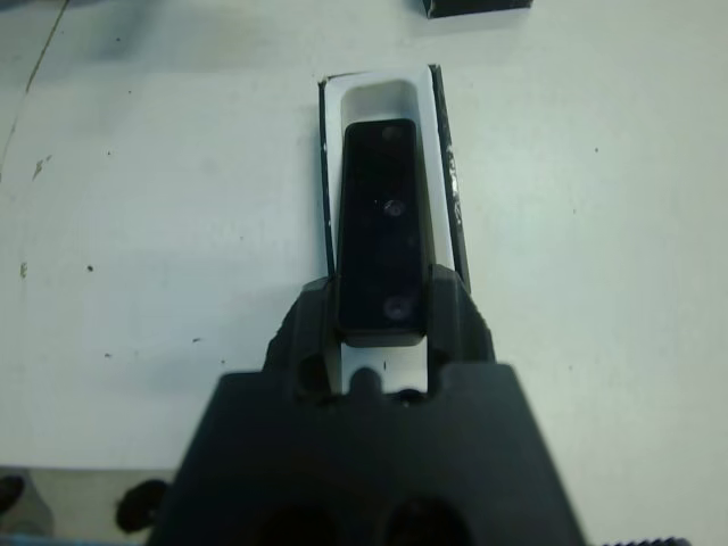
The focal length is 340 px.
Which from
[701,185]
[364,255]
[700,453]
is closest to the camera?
[364,255]

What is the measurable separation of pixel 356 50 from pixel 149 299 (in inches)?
5.91

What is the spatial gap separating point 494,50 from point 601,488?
0.657 ft

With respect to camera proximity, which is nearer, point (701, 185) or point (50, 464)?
point (50, 464)

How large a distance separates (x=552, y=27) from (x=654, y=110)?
65 mm

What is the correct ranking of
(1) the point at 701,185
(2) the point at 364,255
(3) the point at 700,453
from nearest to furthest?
(2) the point at 364,255, (3) the point at 700,453, (1) the point at 701,185

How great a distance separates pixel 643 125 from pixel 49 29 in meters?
0.31

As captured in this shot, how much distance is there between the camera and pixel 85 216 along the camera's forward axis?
0.15 metres

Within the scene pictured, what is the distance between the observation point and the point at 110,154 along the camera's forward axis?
15.4cm

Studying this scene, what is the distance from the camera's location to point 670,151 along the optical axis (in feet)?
0.51

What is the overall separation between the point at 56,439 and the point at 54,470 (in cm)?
1.2

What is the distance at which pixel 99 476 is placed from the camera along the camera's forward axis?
0.13m

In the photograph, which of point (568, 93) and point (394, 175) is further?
point (568, 93)

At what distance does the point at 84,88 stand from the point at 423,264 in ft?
0.62

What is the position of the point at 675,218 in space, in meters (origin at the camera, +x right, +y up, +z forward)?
(0.133, 0.032, 0.148)

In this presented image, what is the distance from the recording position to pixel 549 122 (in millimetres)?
158

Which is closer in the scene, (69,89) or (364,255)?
(364,255)

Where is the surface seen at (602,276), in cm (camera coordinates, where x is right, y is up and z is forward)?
(9.6, 0.6, 14.3)

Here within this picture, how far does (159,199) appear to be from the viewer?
0.491 ft

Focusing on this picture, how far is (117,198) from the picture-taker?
150 millimetres

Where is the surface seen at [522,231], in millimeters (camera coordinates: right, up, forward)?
(64, 26, 148)

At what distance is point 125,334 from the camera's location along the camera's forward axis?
0.454 feet

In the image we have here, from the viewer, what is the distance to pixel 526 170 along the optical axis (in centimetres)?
15.3
